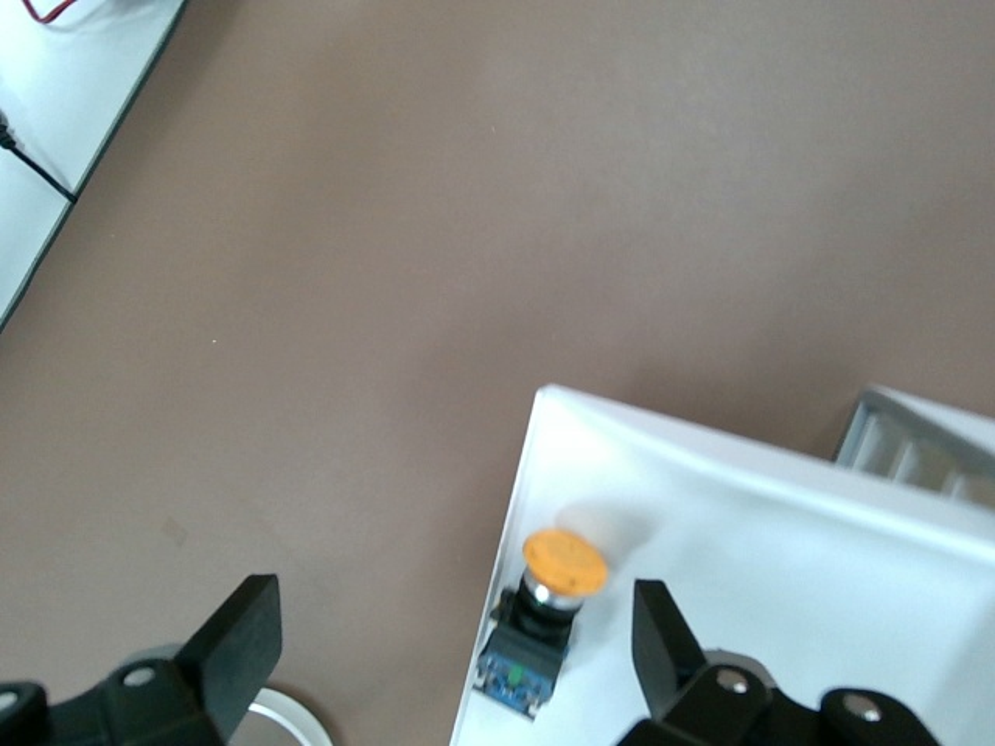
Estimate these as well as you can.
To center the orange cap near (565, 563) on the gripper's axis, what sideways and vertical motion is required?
The sideways and vertical offset from the gripper's axis to the orange cap near (565, 563) is 4 cm right and 3 cm down.

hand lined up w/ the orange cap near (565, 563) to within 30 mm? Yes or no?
no

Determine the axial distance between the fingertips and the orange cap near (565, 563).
The gripper's remaining advance to be level with the orange cap near (565, 563) is 9 cm.

